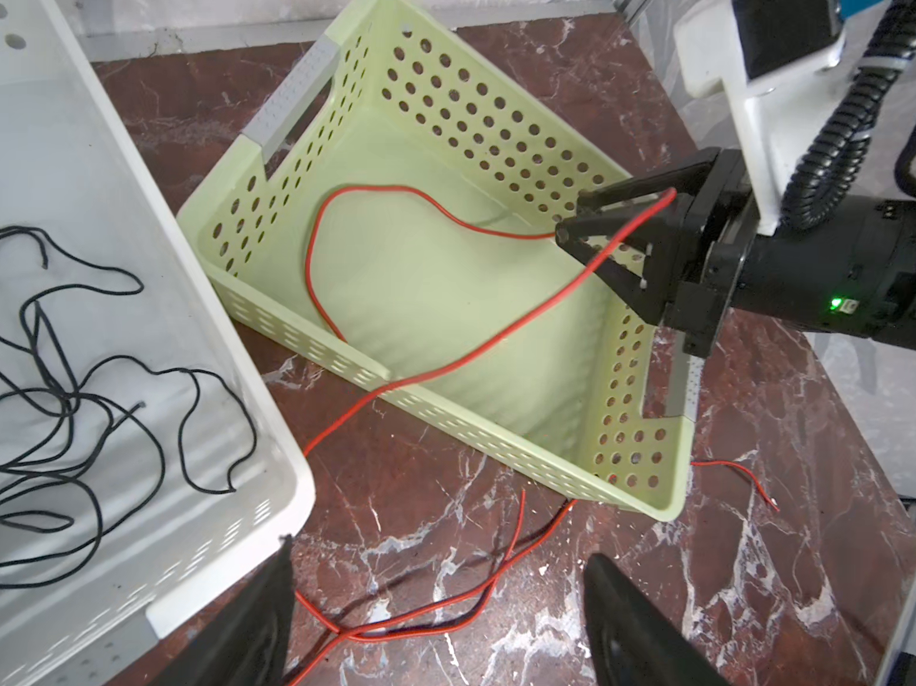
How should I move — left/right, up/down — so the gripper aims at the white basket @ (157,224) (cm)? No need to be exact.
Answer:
Left 11cm / up 6cm
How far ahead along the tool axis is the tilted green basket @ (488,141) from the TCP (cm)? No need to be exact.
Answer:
About 27cm
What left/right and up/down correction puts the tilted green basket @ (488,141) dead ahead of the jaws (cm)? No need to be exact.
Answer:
Right 4cm / up 9cm
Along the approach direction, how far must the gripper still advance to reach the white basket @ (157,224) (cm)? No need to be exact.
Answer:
About 11cm
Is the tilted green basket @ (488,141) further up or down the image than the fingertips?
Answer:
Up
